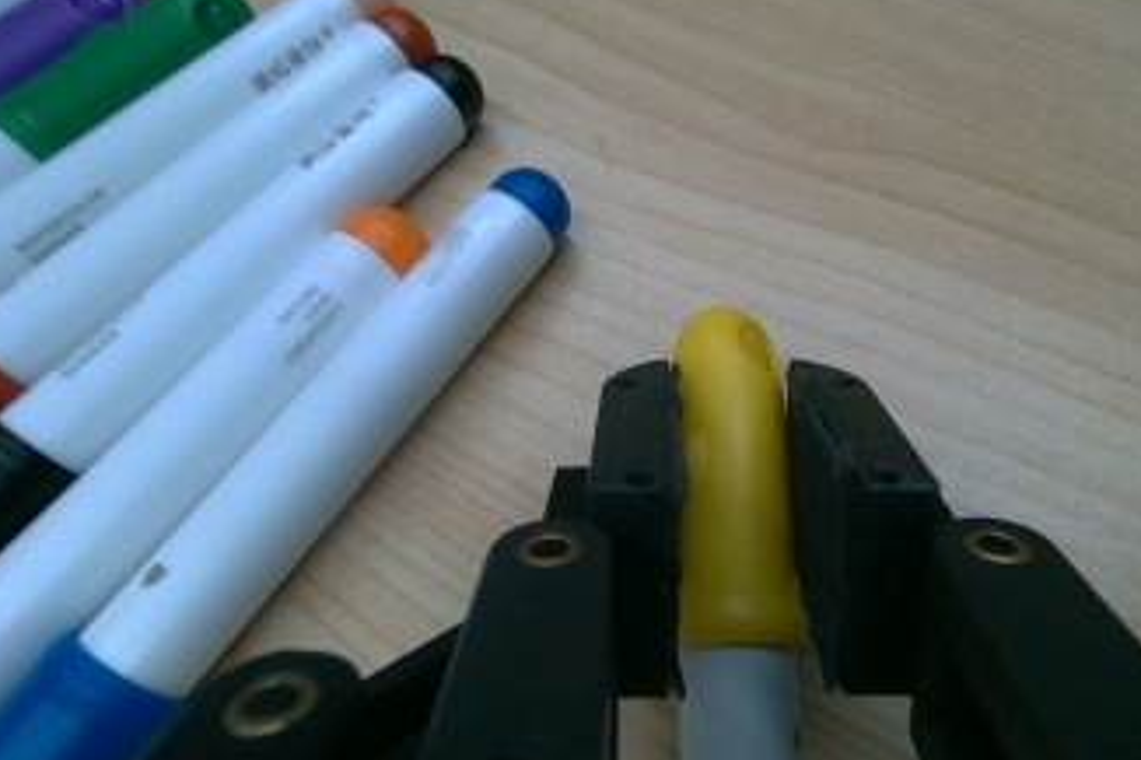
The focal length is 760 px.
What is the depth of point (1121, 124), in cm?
15.0
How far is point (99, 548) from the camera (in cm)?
9.7
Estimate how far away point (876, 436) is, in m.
0.078
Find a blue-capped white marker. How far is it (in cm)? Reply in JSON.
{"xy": [92, 705], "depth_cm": 8.9}
